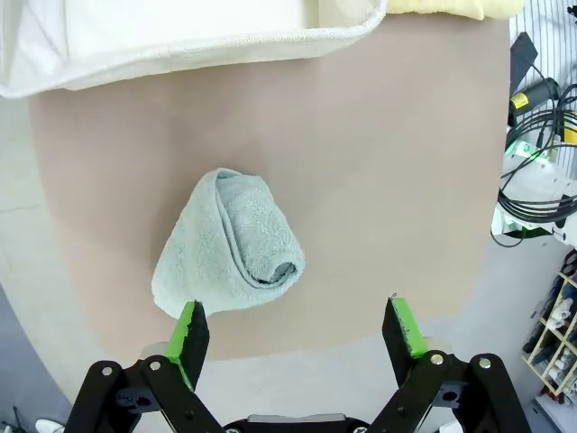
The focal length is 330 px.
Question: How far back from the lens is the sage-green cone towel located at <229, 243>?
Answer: 20.1 centimeters.

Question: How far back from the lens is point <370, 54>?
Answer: 30.8 centimeters.

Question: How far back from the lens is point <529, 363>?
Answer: 227.2 centimeters.

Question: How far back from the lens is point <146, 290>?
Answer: 36.6 centimeters.

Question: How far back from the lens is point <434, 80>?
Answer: 33.1 centimeters.

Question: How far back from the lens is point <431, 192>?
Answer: 38.9 centimeters.

